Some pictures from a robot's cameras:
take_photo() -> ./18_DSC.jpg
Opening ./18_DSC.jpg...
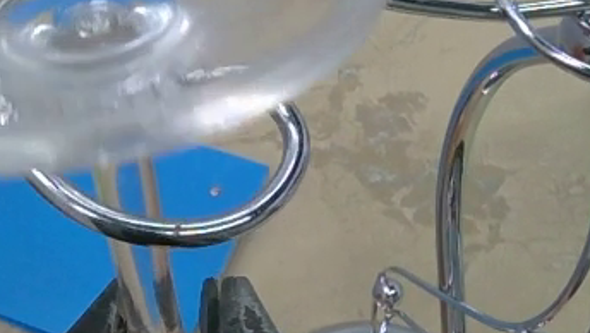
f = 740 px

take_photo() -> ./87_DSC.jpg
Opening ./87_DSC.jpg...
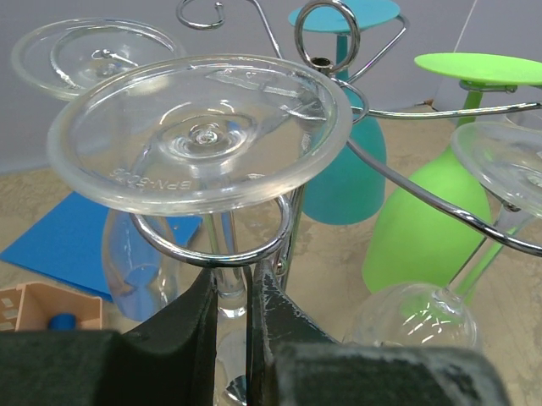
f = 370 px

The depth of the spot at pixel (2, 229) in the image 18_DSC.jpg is 462 millimetres.
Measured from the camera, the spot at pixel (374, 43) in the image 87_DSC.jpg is 780 millimetres away.
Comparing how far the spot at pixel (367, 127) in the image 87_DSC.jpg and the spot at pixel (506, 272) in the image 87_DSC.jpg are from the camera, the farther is the spot at pixel (506, 272) in the image 87_DSC.jpg.
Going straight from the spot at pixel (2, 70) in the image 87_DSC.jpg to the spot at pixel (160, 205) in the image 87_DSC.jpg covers 626 millimetres.
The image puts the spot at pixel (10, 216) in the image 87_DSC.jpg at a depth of 530 millimetres.
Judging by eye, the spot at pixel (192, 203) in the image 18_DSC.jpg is 477 millimetres from the camera.
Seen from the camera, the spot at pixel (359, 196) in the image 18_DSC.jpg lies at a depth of 514 millimetres.
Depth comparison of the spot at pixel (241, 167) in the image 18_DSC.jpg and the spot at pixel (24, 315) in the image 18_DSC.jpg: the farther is the spot at pixel (241, 167) in the image 18_DSC.jpg.
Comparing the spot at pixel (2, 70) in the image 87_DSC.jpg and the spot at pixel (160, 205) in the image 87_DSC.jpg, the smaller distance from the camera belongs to the spot at pixel (160, 205) in the image 87_DSC.jpg.
